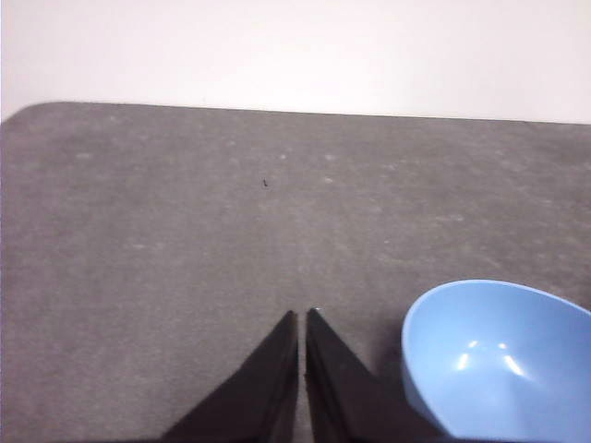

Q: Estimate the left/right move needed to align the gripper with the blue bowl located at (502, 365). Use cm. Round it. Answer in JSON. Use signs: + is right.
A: {"right_cm": 13}
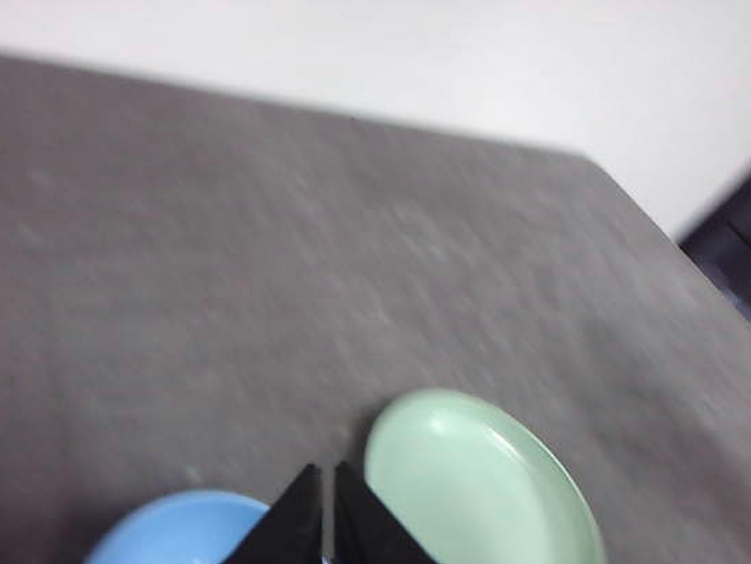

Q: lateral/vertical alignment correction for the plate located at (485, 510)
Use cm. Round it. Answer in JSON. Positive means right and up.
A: {"right_cm": 12, "up_cm": -23}
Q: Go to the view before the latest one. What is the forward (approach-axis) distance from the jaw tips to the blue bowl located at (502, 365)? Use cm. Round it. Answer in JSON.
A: {"answer_cm": 12}
